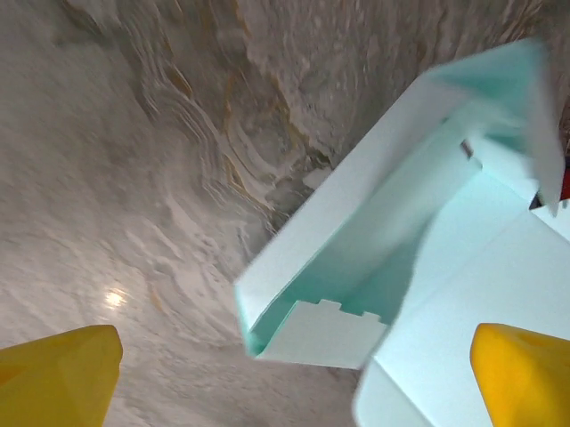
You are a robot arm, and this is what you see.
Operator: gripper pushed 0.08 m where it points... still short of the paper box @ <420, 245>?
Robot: Yes
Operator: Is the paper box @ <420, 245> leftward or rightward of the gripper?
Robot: right
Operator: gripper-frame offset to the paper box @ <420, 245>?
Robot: Right 0.088 m / down 0.051 m / forward 0.140 m
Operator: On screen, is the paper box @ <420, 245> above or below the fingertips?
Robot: Above
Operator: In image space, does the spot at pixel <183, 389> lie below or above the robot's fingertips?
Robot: Below
